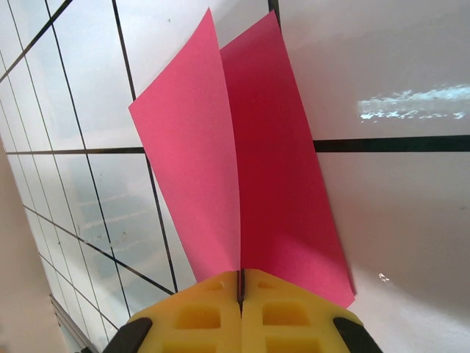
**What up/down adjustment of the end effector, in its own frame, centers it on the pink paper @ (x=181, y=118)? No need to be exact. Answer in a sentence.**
In the gripper frame, the vertical correction needed to align with the pink paper @ (x=181, y=118) is 4 centimetres up.

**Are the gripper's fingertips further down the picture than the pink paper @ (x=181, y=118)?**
Yes.

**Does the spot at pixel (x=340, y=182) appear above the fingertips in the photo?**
Yes.

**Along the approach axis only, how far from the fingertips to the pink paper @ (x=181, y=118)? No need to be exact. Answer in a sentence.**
Along the tool axis, the pink paper @ (x=181, y=118) sits beyond the tool tip by 6 centimetres.

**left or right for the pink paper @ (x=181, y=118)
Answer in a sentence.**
Horizontally, the pink paper @ (x=181, y=118) is offset from the gripper to the left.

